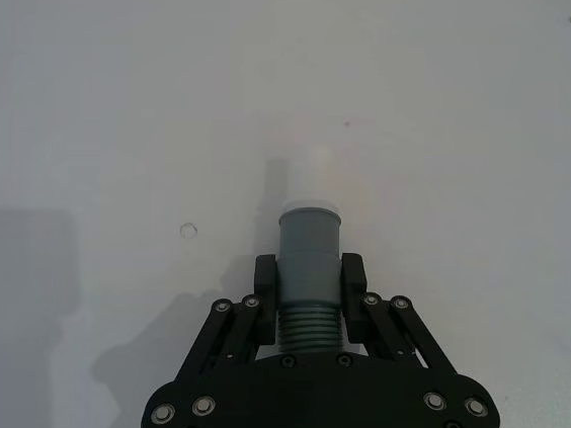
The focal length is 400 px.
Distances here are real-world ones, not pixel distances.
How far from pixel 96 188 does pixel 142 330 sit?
0.069m

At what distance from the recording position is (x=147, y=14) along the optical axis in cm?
22.7

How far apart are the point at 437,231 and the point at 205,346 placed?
11.3 centimetres

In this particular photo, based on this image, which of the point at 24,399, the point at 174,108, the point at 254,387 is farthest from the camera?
the point at 174,108

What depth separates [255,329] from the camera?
0.142 m

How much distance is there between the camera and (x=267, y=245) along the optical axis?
0.176 meters

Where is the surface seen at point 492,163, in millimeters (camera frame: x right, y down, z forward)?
(102, -25, 193)

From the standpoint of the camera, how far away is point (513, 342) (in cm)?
15.9

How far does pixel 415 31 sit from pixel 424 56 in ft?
0.055

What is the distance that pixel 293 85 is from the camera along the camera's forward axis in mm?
209

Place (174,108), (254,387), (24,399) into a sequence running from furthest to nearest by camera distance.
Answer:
1. (174,108)
2. (24,399)
3. (254,387)

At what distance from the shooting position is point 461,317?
162 mm

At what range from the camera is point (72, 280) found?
165 millimetres

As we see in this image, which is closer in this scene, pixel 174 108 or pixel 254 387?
pixel 254 387

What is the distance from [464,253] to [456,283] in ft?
0.049

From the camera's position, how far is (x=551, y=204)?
18.4cm

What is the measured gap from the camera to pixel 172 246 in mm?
173

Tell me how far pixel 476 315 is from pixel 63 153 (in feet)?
0.656

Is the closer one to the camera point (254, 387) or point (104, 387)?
point (254, 387)

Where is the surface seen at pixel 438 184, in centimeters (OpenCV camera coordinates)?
(7.3, -1.4, 18.8)

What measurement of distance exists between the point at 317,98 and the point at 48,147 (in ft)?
0.437

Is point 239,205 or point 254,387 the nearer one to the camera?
point 254,387

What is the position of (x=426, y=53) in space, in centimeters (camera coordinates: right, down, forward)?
(7.7, -8.8, 21.7)
